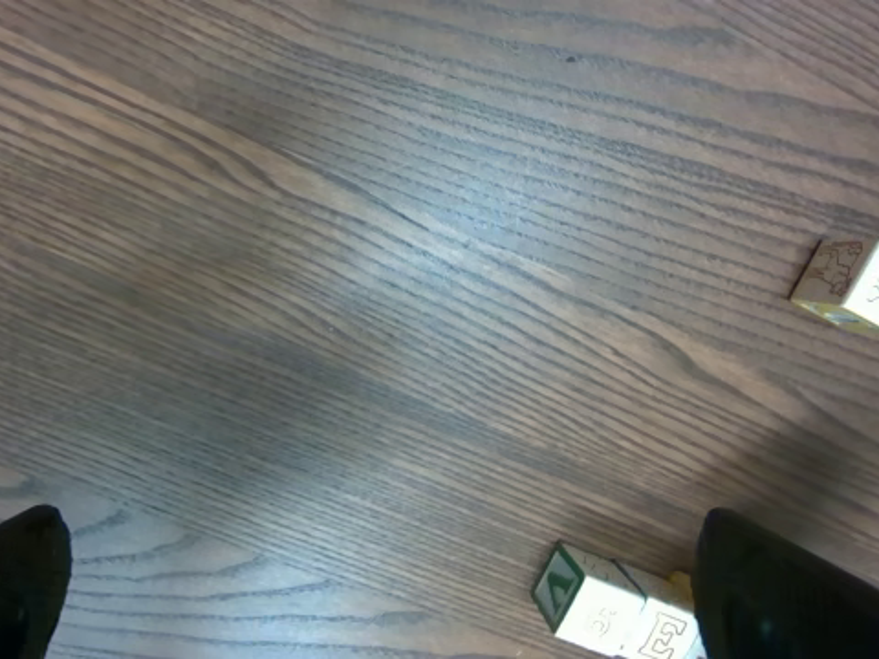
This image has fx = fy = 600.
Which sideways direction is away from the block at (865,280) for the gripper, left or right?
left

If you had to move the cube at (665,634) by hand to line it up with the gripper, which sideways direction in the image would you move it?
left

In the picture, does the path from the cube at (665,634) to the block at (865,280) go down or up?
up

